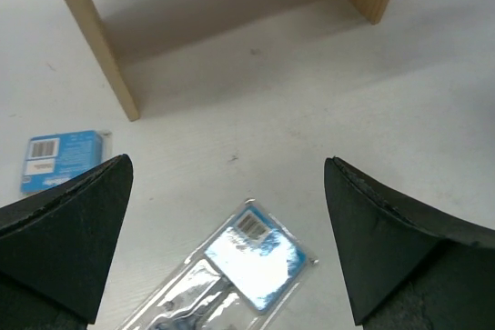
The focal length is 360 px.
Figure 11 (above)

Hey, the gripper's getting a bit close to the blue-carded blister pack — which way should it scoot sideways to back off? Right
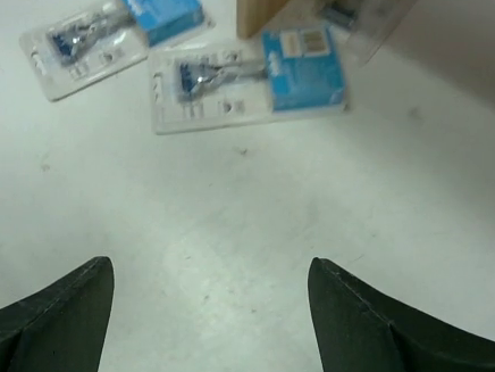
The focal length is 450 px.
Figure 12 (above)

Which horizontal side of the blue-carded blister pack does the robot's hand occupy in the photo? Right
